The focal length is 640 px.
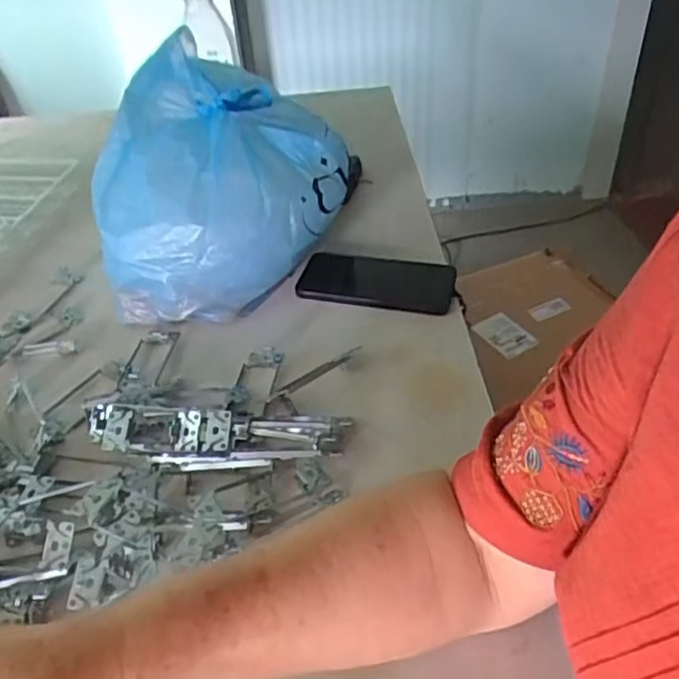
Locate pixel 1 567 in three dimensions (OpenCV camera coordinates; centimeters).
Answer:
(-24.3, 16.4, 46.3)

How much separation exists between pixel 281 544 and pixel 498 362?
838 mm

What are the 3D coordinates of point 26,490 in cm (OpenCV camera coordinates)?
(-24.0, 11.6, 49.3)

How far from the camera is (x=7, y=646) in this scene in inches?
9.96

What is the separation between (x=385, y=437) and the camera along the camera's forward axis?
55.2 centimetres

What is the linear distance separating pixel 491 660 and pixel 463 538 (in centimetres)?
9.2

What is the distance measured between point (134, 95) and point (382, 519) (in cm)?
54.2

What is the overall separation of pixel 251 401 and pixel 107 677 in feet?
1.057

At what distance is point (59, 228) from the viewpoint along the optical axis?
810 millimetres

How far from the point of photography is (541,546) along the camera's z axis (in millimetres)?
349

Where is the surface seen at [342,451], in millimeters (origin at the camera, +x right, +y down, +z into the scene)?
(3, 92, 532)

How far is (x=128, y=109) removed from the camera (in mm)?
682

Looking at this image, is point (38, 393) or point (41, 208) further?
point (41, 208)

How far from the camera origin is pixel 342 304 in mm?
673

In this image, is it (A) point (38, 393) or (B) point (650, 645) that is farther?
(A) point (38, 393)

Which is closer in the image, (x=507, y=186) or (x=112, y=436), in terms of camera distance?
(x=112, y=436)

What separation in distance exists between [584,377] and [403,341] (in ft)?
1.044

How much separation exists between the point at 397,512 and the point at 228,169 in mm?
412

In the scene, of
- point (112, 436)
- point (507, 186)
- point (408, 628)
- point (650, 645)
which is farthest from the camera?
point (507, 186)

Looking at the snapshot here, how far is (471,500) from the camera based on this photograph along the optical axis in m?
0.370

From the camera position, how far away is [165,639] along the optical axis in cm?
27.4

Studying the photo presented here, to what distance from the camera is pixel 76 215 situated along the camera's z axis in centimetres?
85.4

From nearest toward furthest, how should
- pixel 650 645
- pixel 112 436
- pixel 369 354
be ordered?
pixel 650 645, pixel 112 436, pixel 369 354
